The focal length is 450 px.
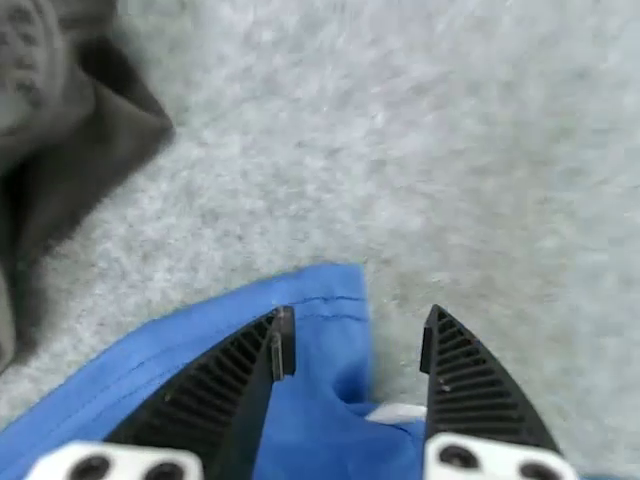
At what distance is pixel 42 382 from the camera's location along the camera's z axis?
0.502ft

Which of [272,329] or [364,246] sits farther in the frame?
[364,246]

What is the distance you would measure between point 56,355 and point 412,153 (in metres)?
0.14

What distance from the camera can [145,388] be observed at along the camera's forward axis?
0.15 m

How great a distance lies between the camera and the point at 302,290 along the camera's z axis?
15.6cm

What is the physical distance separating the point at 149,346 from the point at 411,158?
110mm

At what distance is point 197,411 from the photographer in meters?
0.09

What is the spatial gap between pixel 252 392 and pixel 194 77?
0.316ft

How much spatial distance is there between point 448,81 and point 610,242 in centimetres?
9.7

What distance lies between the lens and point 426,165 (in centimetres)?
16.3

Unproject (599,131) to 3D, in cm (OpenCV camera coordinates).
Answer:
(11.1, -4.0, 17.4)

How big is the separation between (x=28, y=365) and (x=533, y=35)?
0.21m

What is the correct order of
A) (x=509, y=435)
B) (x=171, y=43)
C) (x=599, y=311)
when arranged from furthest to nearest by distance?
(x=599, y=311) → (x=171, y=43) → (x=509, y=435)

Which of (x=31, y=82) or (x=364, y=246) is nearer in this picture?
(x=31, y=82)

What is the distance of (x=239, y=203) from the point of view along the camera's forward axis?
0.499 feet

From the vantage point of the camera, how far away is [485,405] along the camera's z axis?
0.286ft

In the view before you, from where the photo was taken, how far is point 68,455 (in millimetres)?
71

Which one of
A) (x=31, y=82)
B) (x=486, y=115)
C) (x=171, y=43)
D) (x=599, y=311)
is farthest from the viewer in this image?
(x=599, y=311)

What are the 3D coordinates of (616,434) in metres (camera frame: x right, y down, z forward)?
(0.142, 0.092, 0.209)

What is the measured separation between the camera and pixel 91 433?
0.475 ft

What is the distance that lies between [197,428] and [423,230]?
112 mm

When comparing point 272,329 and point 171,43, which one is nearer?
point 272,329

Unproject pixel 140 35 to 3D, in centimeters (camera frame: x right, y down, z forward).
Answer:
(-5.1, -6.0, 13.7)
